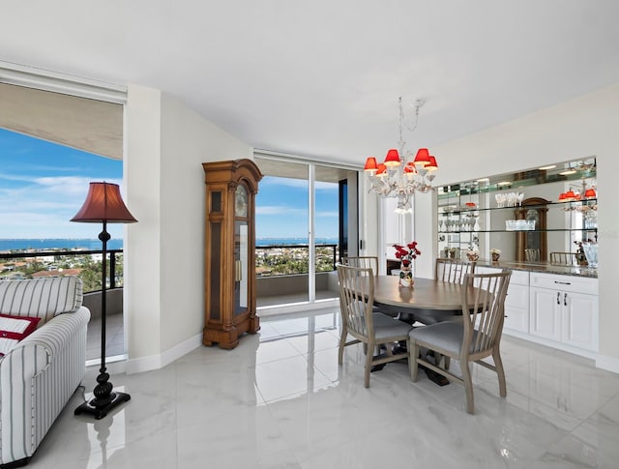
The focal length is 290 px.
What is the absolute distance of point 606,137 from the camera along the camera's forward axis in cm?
278

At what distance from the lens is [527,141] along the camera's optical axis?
3.46 m

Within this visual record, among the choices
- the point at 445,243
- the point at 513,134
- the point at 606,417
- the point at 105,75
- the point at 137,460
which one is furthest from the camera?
the point at 445,243

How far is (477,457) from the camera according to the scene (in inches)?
62.8

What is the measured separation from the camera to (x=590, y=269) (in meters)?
3.10

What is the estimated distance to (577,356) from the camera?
2.95 m

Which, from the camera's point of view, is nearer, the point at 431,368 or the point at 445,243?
the point at 431,368

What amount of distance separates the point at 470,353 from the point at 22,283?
3326 millimetres

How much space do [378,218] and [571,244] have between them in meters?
2.77

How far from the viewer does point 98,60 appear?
7.45 ft

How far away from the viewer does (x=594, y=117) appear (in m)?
2.88

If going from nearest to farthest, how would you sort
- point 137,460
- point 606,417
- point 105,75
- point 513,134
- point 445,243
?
point 137,460 → point 606,417 → point 105,75 → point 513,134 → point 445,243

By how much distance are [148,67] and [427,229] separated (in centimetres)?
422

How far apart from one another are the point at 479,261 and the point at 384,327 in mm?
2612

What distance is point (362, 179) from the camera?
216 inches

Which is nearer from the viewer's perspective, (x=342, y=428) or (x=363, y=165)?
(x=342, y=428)

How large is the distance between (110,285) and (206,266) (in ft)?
7.12

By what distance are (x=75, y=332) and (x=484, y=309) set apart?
9.55ft

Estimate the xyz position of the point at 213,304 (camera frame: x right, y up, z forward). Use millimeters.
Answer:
(-1068, -773, 3217)

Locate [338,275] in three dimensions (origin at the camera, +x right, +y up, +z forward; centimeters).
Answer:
(27, -37, 265)

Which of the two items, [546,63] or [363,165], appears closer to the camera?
[546,63]

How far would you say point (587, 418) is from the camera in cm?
194

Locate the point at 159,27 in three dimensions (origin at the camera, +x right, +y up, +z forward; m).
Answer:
(-0.99, 1.36, 1.90)
